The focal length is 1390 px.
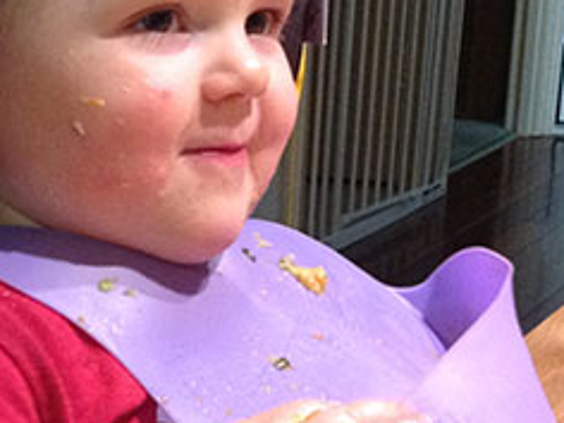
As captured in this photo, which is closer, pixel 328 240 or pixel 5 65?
pixel 5 65

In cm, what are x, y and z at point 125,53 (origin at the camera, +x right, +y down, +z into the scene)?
(-7, -7, 64)

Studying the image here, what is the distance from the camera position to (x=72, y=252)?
0.69 m

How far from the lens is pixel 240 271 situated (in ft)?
2.49

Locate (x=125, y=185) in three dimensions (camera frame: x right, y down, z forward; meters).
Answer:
(-0.08, -0.01, 0.66)

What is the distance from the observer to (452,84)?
14.2 feet

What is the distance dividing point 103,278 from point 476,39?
4580 mm

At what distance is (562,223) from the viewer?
13.4 feet

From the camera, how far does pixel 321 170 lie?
376 centimetres

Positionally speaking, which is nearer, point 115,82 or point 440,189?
point 115,82

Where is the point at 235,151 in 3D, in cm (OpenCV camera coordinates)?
(-2, -3, 69)

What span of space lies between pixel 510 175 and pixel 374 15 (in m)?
1.04

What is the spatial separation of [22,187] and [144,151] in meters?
0.08

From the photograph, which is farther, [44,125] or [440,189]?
[440,189]

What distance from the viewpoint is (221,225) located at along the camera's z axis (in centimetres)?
69

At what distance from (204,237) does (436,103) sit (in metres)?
3.60

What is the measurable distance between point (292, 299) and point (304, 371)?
0.07 m

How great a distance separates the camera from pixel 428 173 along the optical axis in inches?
170

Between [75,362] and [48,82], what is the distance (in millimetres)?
133

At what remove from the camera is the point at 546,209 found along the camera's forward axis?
4.25 metres

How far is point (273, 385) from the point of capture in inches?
27.2
